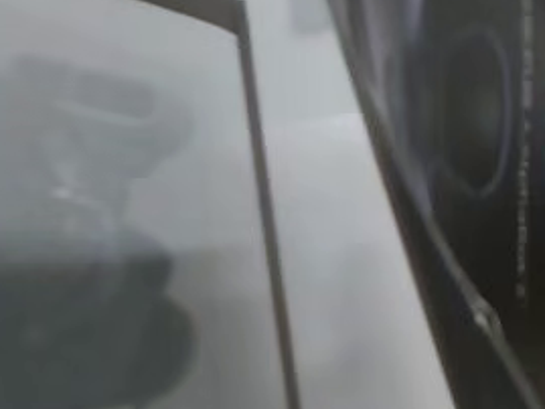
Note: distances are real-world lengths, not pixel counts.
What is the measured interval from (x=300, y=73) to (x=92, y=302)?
0.23 meters

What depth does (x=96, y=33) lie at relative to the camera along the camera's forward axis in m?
0.34

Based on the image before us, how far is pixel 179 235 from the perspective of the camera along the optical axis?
0.38 meters

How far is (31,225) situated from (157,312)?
7.3 centimetres

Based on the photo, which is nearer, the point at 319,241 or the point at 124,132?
the point at 124,132

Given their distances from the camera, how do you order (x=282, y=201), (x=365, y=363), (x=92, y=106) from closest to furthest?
(x=92, y=106) < (x=282, y=201) < (x=365, y=363)

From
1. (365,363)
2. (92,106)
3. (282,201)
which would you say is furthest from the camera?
(365,363)

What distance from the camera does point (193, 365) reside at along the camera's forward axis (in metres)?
0.38

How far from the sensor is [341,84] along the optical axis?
59.8 centimetres

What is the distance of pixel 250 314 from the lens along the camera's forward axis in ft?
1.42

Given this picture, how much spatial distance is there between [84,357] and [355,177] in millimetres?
308

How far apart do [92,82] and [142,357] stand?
0.255ft

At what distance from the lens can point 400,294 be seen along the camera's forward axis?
0.66 metres

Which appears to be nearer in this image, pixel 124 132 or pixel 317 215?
pixel 124 132

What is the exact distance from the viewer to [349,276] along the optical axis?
0.56 meters

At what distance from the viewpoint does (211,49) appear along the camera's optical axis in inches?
16.84

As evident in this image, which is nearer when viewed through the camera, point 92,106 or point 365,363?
point 92,106

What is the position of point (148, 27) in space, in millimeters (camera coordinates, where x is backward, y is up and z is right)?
(-377, 54, -38)

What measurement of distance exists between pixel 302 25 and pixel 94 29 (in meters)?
0.21

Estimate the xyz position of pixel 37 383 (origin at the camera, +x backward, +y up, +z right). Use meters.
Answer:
(-0.285, -0.042, -0.055)

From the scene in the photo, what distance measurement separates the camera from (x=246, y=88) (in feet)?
1.50

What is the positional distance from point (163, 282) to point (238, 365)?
6.3cm

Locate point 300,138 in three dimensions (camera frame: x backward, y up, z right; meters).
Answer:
(-0.516, 0.028, 0.012)
